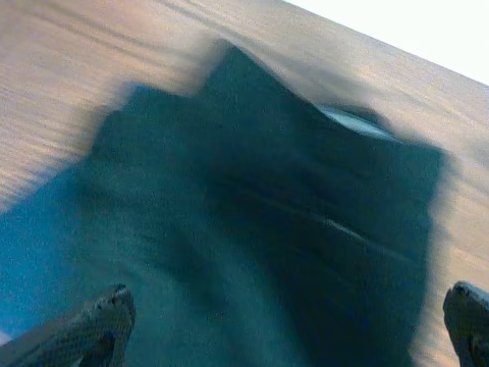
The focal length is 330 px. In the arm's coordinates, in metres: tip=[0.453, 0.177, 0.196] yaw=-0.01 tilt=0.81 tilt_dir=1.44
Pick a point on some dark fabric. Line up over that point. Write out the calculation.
Dark fabric: at (284, 294)
Going straight down, the gripper lands at: (263, 301)
Error right in the picture ~ 0.014 m
Error up in the picture ~ 0.005 m
Picture right, in the arm's axes = (cos(yaw), sin(yaw)) = (cos(-0.01), sin(-0.01)) = (1.000, -0.010)
Picture up, in the arm's axes = (-sin(yaw), cos(yaw)) = (0.010, 1.000)
Move = error right * picture right + error up * picture up = 0.014 * (1.000, -0.010) + 0.005 * (0.010, 1.000) = (0.014, 0.005) m
Target = tip + move = (0.453, 0.177) + (0.014, 0.005) = (0.467, 0.182) m
Length of the move = sqrt(0.014**2 + 0.005**2) = 0.015 m
Lined up before the move (within 0.02 m)? 0.015 < 0.02, so yes
